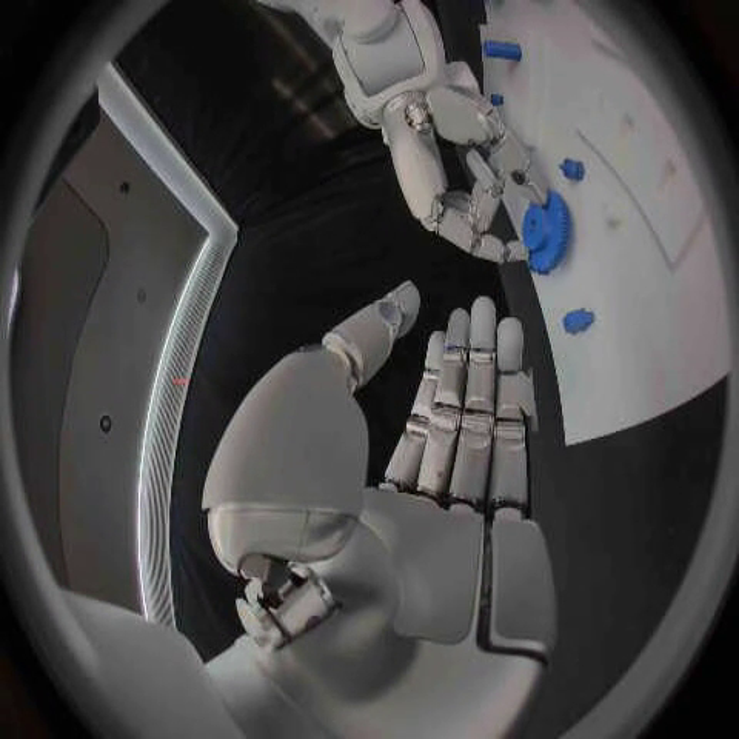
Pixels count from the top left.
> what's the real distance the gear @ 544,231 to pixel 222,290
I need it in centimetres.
Estimated: 199.1 cm.
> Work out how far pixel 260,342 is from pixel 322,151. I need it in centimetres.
roughly 114.0 cm
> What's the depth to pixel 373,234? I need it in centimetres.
Close to 97.7 cm.
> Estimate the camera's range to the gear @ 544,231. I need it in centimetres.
Close to 15.3 cm.
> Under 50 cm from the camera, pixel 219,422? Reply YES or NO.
NO.
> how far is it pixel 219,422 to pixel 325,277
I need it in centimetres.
Best guess: 92.8 cm.
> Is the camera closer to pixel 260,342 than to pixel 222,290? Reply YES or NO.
YES.
